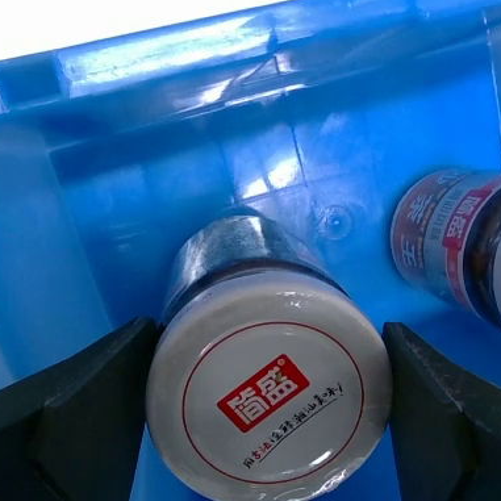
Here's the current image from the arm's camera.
Camera distance of the blue plastic three-compartment bin at (44, 180)? A rough figure will do.
=> Around 7 in
Give me the range from the camera to the white-and-red printed lid at (268, 400). A rough figure will do.
=> Around 5 in
Can you estimate how wide the white-and-red printed lid at (268, 400) actually is? A rough figure will do.
=> Around 2 in
